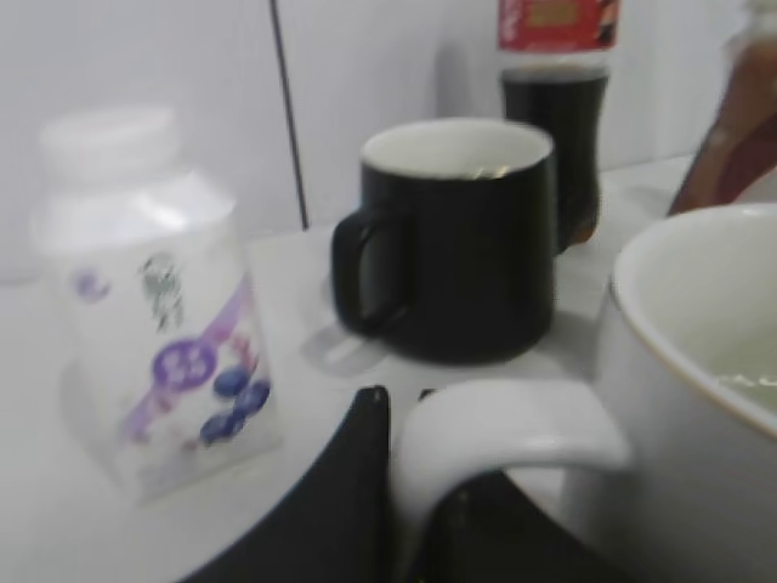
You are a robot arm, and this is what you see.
Query: If the image were wrongly displayed as its mirror image, which way would one look from the white cup to find the small white bottle seen at (136, 236), right or left?
Result: right
Query: With zero at the image's left edge, would a horizontal ruler reading at the white cup exceed one at the small white bottle seen at (136, 236)?
Result: yes
Query: Reading the picture upward from its lower edge, which comes last, the white cup or the small white bottle seen at (136, 236)?
Result: the small white bottle
